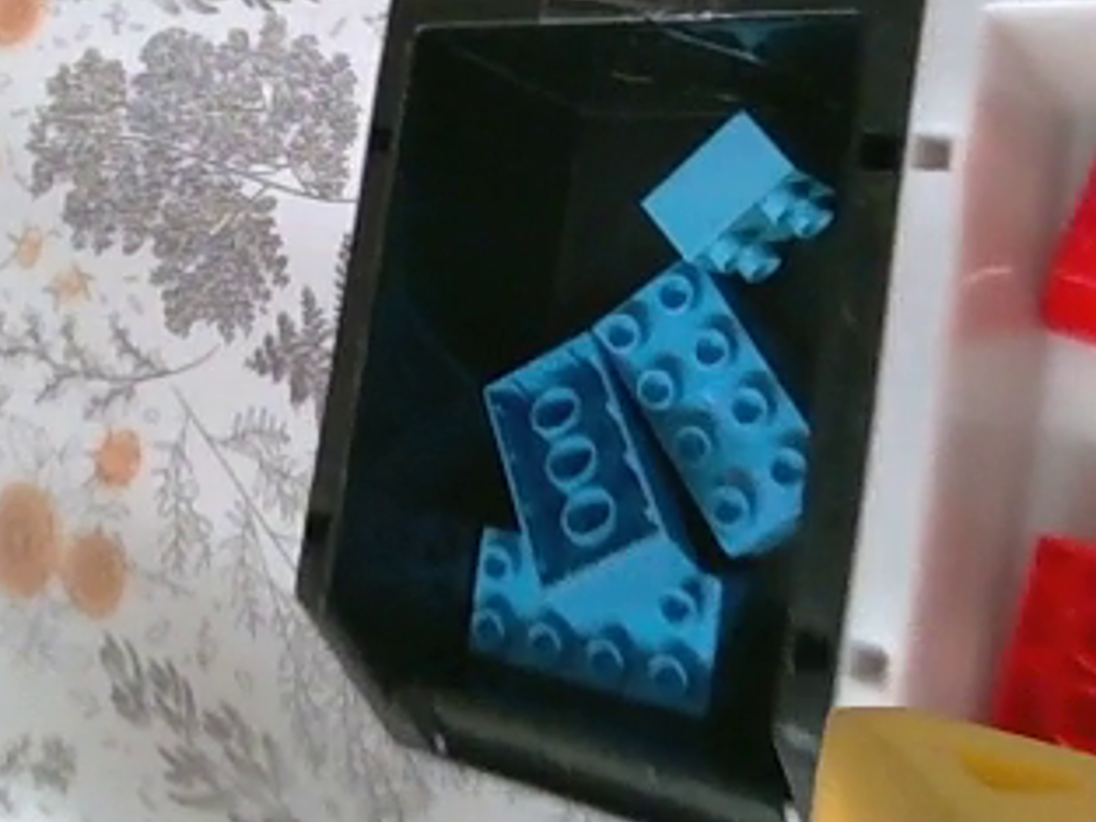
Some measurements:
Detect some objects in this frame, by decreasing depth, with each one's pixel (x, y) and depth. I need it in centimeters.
1. blue toy brick: [642, 624]; 31.5 cm
2. blue toy brick: [586, 480]; 31.3 cm
3. blue toy brick: [709, 400]; 31.3 cm
4. blue toy brick: [733, 173]; 30.6 cm

